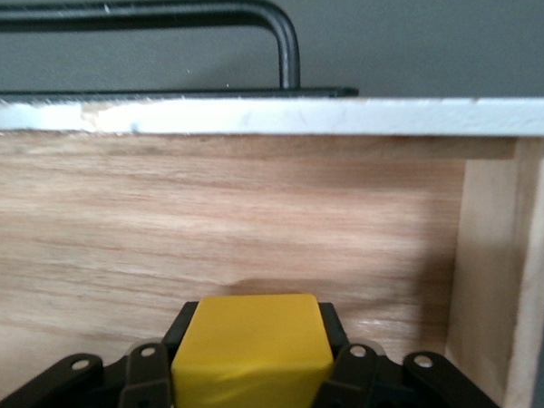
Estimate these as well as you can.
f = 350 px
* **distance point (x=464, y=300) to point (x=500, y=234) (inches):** 1.7
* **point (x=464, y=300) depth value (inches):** 6.0
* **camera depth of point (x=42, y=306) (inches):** 7.4
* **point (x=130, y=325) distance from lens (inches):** 7.3
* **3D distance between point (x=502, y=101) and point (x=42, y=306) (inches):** 8.7
